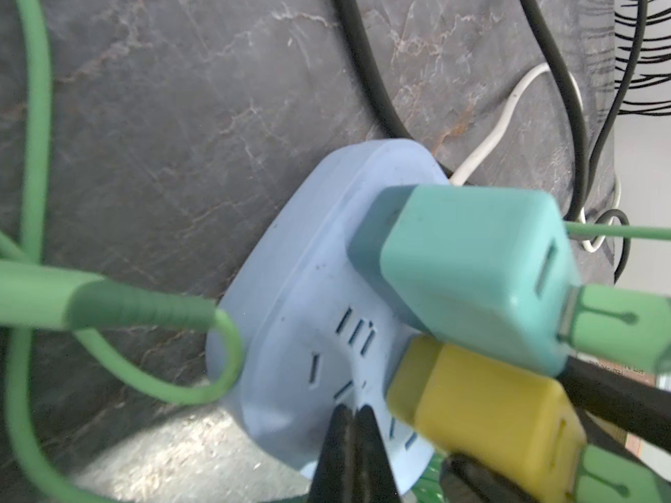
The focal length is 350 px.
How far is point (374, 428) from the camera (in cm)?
8.2
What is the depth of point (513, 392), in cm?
8.8
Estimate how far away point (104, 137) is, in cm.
8.2
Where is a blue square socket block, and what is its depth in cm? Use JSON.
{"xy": [324, 334], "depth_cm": 9.1}
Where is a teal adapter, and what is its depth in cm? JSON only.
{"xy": [465, 254], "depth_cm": 6.9}
